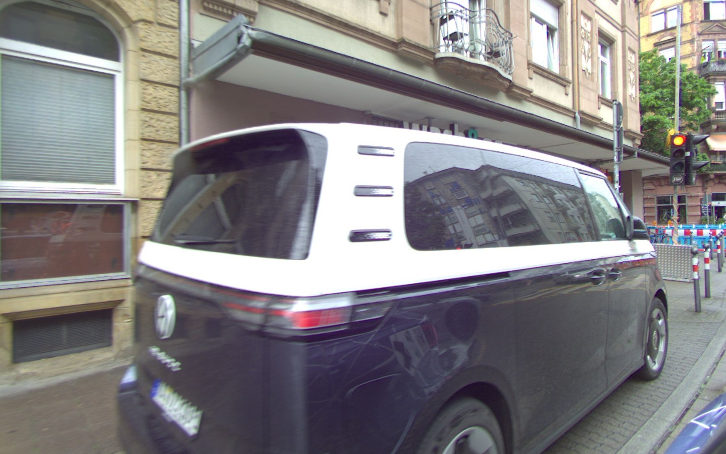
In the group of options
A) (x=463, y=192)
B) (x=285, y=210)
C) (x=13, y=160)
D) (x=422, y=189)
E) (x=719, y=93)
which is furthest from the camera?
(x=719, y=93)

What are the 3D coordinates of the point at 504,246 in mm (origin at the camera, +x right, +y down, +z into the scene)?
(1052, 137, 3171)

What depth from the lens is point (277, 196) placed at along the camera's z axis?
1561mm

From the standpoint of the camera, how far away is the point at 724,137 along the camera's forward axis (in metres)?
30.3

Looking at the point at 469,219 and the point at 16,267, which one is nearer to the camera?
the point at 469,219

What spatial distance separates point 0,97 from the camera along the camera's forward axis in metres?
4.05

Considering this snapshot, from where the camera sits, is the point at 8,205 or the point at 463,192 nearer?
the point at 463,192

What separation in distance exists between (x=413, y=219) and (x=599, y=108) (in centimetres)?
1324

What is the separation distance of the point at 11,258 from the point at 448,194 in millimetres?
4192

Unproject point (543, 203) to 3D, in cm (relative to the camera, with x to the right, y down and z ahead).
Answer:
(133, -17, 312)

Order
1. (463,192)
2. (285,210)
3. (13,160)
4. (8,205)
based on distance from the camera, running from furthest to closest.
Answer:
(13,160), (8,205), (463,192), (285,210)

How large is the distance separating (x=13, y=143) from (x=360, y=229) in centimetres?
354

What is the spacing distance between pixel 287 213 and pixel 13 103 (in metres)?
4.20

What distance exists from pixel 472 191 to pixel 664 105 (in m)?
33.1

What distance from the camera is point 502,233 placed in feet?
10.5

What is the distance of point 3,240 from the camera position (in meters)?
3.88

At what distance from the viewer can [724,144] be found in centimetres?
3002

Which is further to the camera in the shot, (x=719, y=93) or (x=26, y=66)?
(x=719, y=93)

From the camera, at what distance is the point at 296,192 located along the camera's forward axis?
1.75 meters

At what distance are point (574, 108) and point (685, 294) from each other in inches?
229

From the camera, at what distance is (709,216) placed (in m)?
30.7

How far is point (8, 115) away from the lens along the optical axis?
13.6ft

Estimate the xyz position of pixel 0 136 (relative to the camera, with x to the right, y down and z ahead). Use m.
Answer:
(-3.49, -0.84, 4.07)
